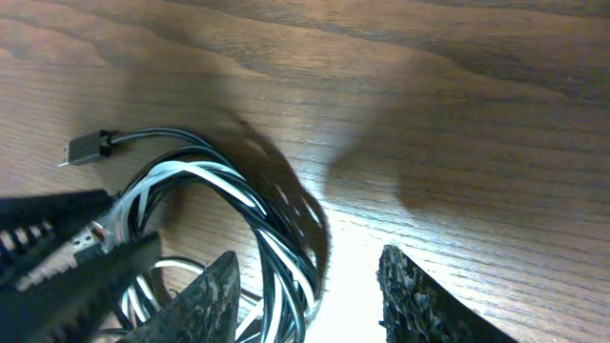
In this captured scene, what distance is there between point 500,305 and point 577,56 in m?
0.084

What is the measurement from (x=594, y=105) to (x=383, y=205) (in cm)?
7.0

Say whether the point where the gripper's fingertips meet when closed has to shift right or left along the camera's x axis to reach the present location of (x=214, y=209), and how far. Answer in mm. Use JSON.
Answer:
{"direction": "left", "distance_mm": 42}

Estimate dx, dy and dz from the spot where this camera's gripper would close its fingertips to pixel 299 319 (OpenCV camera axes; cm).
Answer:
(-0.1, 2.5, 2.9)

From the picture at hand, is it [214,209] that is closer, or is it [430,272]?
[430,272]

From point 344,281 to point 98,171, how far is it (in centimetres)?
15.4

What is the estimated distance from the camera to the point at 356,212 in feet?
0.404

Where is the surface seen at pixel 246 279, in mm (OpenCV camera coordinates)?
(-27, 53, 149)

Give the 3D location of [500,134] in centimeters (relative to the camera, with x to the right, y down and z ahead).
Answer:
(6.5, -1.2, 10.0)

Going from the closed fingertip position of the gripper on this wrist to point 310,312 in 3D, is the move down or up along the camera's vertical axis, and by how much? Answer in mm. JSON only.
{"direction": "down", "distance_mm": 24}

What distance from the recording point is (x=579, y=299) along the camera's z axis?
0.099 metres

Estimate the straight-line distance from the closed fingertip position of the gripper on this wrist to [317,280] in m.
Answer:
0.039

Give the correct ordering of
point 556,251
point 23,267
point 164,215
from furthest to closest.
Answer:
point 164,215
point 23,267
point 556,251

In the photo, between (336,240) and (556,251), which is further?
(336,240)

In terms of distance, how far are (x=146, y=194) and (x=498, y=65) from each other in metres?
0.151

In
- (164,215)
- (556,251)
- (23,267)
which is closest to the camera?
(556,251)

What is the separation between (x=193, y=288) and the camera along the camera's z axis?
82 millimetres

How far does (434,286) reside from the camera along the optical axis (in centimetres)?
7.7

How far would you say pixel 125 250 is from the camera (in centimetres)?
13.4

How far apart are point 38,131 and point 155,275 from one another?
4.90 inches

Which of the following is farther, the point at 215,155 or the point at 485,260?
the point at 215,155

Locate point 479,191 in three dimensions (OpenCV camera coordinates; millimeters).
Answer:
(61, 7, 105)

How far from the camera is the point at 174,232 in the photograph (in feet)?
0.537

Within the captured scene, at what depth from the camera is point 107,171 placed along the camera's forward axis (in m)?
0.178

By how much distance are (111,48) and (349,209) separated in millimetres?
149

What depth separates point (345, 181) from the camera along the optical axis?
0.123m

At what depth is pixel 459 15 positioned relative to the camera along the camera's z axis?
0.328 ft
